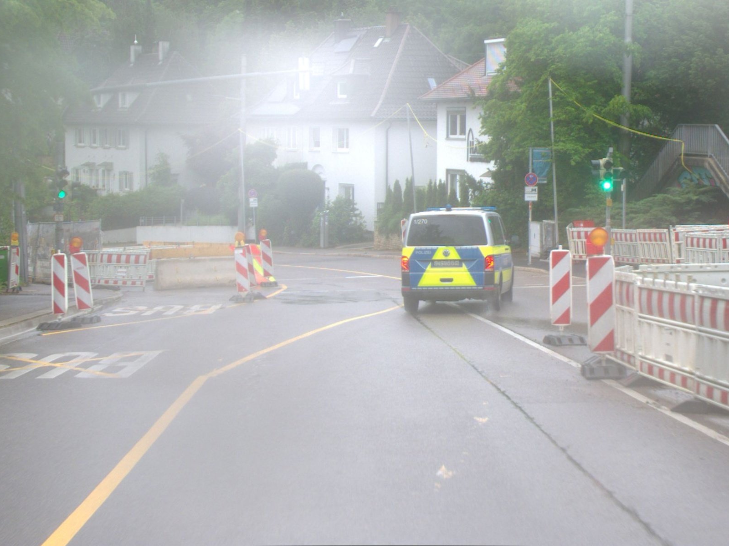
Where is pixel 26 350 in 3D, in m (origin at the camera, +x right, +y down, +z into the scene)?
(-4.62, 1.05, 21.39)

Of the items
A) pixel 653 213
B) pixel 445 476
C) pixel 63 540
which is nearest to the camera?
pixel 63 540

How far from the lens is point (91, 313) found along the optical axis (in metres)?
28.5

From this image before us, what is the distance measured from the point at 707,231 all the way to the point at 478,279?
41.8ft

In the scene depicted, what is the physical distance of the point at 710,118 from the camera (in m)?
52.3

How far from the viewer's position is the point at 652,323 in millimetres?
15587

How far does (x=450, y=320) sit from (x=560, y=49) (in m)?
25.6

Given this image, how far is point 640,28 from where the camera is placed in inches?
2013

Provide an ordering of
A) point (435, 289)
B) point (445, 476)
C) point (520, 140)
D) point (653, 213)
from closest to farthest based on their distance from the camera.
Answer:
point (445, 476) → point (435, 289) → point (653, 213) → point (520, 140)

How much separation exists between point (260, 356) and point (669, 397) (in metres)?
6.52

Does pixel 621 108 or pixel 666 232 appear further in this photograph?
pixel 621 108

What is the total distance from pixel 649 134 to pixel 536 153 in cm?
865

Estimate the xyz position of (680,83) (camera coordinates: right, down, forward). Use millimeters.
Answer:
(10320, -6184, 50918)

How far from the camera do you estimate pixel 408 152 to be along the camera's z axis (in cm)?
7622

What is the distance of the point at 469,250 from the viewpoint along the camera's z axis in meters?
28.6

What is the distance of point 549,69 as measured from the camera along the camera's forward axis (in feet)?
170

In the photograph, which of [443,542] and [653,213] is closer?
[443,542]

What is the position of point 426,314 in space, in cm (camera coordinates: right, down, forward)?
(115, 76, 2883)

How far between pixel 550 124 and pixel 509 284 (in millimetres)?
22559

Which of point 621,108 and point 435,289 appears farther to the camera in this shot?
point 621,108

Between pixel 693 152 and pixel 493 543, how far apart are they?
42395 millimetres

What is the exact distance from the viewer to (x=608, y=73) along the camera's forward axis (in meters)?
51.2

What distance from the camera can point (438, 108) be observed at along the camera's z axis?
7680 centimetres
